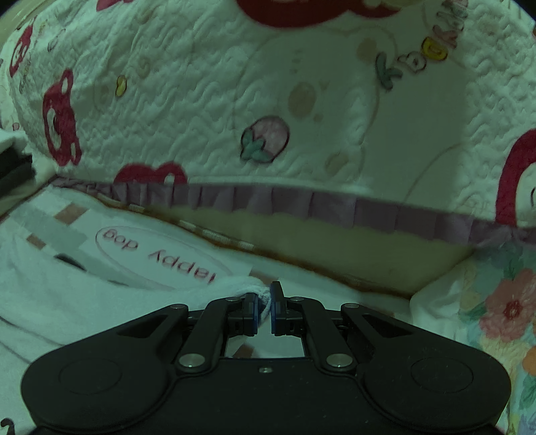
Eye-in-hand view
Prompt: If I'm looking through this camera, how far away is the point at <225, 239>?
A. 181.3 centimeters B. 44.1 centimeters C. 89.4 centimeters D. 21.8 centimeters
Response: B

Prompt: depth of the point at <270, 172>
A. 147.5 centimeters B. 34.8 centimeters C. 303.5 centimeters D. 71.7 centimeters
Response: B

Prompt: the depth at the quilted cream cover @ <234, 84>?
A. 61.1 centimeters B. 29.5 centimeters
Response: B

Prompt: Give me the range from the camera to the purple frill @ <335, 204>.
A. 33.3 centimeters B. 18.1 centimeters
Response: A

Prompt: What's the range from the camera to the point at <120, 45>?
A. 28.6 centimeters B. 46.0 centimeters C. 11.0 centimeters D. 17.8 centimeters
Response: A

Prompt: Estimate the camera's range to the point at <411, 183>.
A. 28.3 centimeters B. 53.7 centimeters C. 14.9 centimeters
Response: A

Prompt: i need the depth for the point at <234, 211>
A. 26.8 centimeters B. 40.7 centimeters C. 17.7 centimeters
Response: B

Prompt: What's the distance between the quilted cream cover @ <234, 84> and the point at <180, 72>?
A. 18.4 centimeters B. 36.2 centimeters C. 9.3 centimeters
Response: C

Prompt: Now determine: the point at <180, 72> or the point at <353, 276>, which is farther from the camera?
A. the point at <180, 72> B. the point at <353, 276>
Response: B

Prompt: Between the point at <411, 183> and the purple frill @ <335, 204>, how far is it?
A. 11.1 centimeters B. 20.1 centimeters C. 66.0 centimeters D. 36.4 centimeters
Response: A

